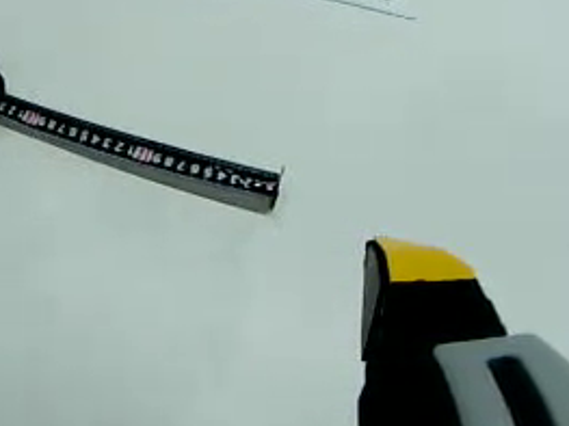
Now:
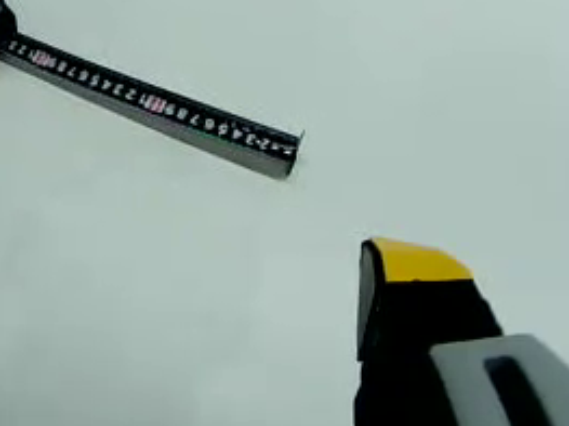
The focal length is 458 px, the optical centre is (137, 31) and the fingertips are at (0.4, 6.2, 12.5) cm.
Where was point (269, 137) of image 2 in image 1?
[251, 175]
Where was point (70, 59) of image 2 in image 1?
[59, 117]
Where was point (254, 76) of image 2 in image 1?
[232, 122]
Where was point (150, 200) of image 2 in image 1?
[144, 242]
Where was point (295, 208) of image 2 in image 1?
[281, 240]
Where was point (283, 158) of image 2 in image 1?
[266, 194]
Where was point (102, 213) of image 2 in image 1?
[100, 256]
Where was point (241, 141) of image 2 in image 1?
[225, 182]
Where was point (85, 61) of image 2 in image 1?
[73, 118]
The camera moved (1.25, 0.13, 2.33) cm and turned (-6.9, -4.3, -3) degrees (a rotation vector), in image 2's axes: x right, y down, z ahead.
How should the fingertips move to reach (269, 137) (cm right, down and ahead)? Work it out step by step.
Match in image 1: (251, 175)
Lens distortion: too large to triangulate
Depth ≈ 28.6 cm
Right of the camera ≈ 8.6 cm
Down from the camera ≈ 6.9 cm
From the fingertips = (right, down, depth) - fingertips = (8.6, 6.9, 28.6) - (0.4, 6.2, 12.5) = (8.2, 0.7, 16.1) cm
Between the fingers? no
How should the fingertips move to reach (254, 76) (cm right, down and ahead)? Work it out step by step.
Match in image 1: (232, 122)
Lens distortion: small
Corrected for the turn = (232, 122) rotated by (6.9, 4.3, 3) degrees = (263, 73)
Shift in x = 263 - 254 = 9 px, too small to triangulate
Depth ≈ 34.5 cm
Right of the camera ≈ 9.0 cm
Down from the camera ≈ 3.5 cm
From the fingertips = (right, down, depth) - fingertips = (9.0, 3.5, 34.5) - (0.4, 6.2, 12.5) = (8.6, -2.7, 22.0) cm
Between the fingers? no
